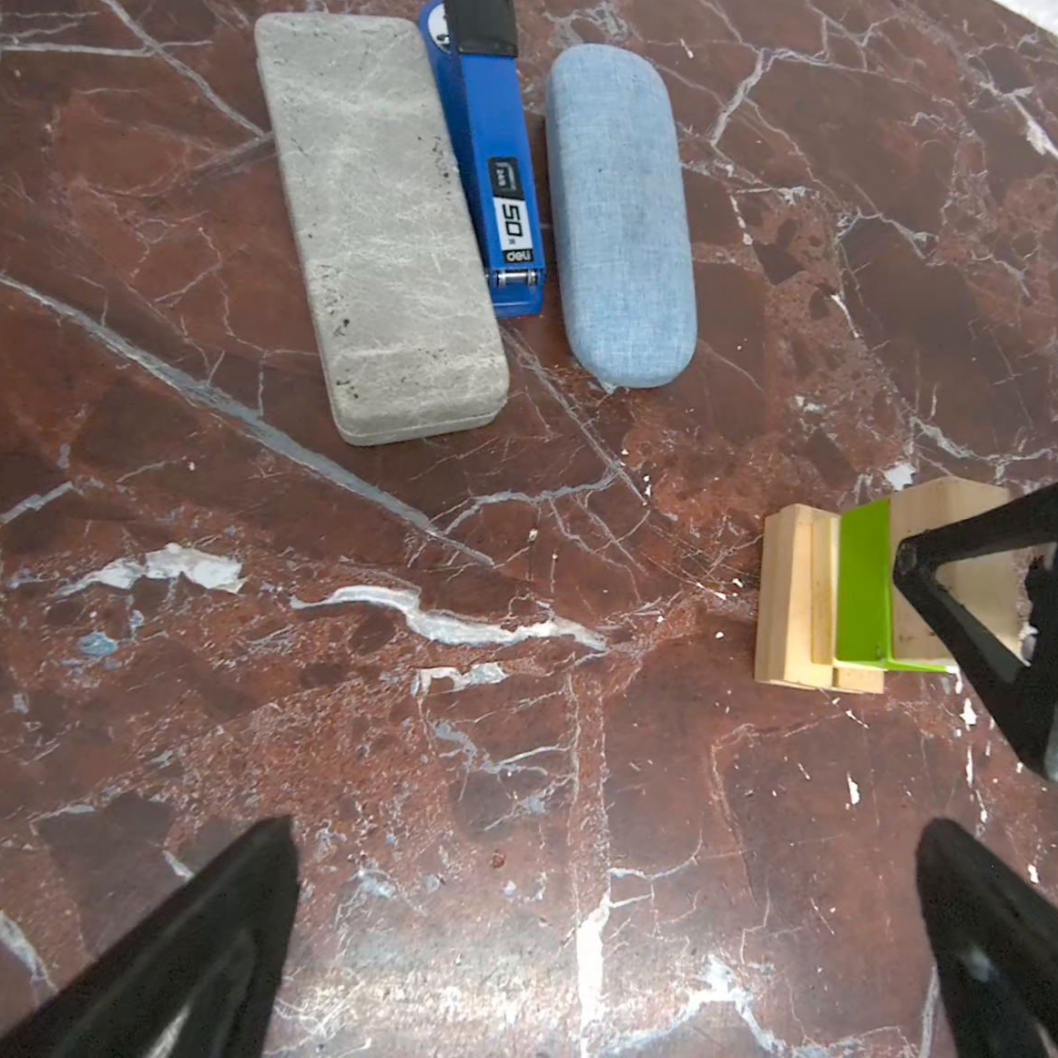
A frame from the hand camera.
Length of the light-blue fabric case located at x=625, y=270 (longest side)? Report lengths in cm. Roughly is fine. Format: JSON -> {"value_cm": 16}
More than 13 centimetres wide: is that true of the light-blue fabric case located at x=625, y=270? Format: JSON -> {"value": false}
Any idea how far the light-blue fabric case located at x=625, y=270 is from the blue stapler located at x=467, y=27? Report lengths in cm. Roughly is fine. Format: JSON -> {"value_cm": 11}
